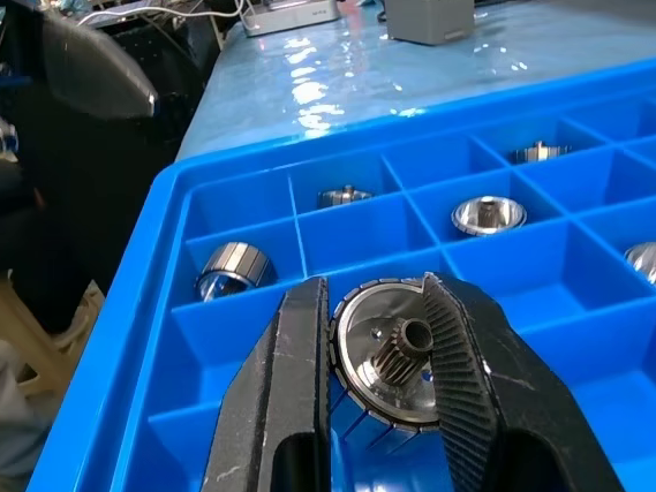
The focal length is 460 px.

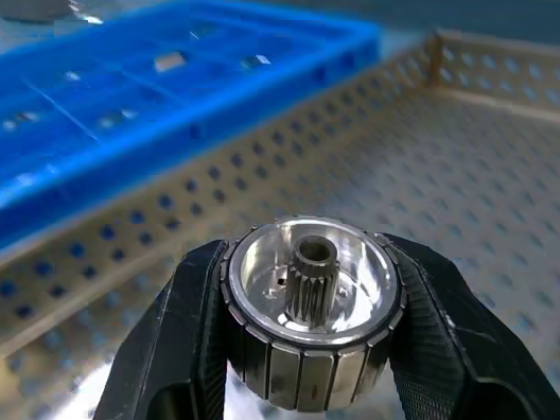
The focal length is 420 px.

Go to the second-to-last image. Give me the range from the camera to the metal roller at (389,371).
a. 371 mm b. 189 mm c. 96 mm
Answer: c
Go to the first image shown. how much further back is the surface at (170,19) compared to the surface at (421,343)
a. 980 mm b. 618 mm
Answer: b
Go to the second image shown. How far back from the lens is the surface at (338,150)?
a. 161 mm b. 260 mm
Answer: b
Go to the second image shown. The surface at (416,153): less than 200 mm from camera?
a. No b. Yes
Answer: a
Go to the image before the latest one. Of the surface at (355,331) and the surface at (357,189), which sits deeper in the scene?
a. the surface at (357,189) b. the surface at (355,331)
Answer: a
